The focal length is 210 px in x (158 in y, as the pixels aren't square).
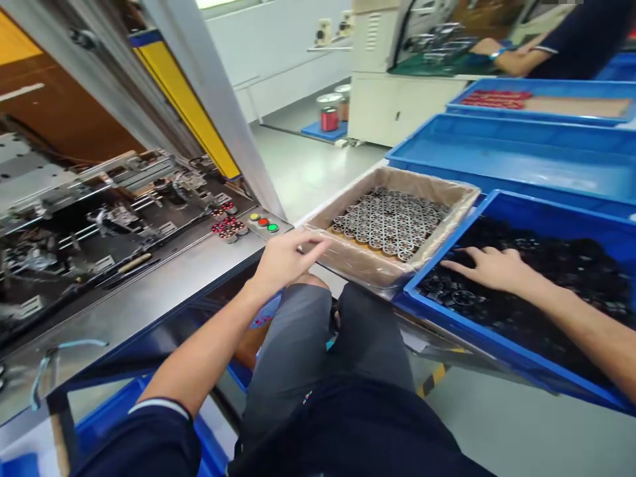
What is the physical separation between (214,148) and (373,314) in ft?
2.102

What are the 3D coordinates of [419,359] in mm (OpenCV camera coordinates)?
(467, 758, 1044)

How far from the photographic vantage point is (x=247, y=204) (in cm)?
56.2

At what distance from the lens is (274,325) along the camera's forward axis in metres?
0.443

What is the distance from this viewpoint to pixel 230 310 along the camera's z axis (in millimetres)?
302

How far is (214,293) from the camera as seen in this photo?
0.720 meters

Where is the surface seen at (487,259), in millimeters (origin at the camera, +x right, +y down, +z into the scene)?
(333, 55, 466)

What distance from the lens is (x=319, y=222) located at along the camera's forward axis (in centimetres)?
52.9

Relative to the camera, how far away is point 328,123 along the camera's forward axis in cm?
217.2

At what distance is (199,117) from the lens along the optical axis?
32.2 cm

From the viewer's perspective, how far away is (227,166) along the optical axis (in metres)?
0.417

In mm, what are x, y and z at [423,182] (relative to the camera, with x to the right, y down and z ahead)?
(262, -190, 575)

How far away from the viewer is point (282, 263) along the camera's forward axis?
313 mm

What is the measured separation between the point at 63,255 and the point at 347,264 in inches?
26.39
